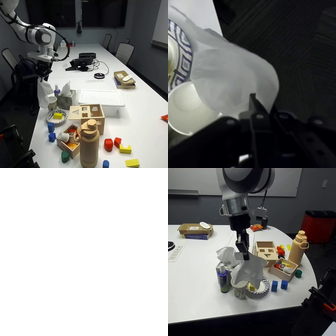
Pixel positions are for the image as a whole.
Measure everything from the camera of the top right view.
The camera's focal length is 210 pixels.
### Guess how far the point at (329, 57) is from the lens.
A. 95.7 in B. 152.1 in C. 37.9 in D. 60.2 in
D

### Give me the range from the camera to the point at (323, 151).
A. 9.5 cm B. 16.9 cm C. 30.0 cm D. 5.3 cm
A

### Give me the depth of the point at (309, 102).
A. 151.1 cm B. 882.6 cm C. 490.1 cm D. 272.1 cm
A

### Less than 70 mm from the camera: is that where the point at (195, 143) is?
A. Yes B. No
B

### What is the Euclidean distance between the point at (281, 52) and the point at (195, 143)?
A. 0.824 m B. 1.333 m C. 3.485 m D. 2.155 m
B

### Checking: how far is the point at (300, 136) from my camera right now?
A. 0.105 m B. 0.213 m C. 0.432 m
A

